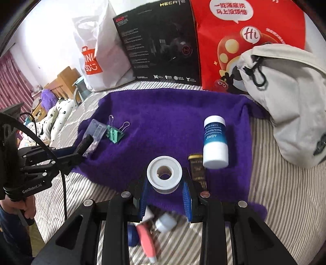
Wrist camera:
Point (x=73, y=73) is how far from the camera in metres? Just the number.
0.617
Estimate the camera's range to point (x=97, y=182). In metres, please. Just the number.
0.193
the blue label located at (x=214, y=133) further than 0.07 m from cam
Yep.
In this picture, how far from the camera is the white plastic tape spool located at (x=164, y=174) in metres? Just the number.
0.112
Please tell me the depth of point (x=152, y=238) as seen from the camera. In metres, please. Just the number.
0.136
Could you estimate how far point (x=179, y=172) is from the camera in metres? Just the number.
0.098
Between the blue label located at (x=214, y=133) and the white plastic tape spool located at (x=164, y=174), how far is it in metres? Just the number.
0.097
